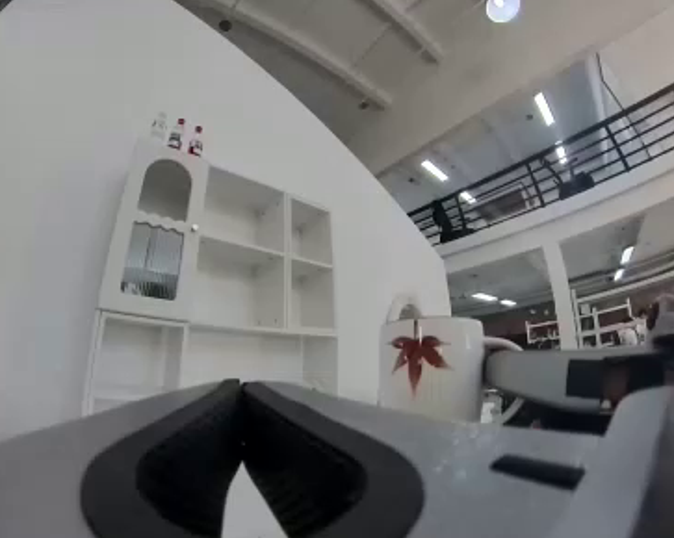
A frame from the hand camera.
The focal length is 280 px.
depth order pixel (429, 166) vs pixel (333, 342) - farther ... Pixel (429, 166)
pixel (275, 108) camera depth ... 1.84 meters
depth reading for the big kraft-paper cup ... No big kraft-paper cup in view
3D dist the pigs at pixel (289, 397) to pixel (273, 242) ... Can't see any pigs
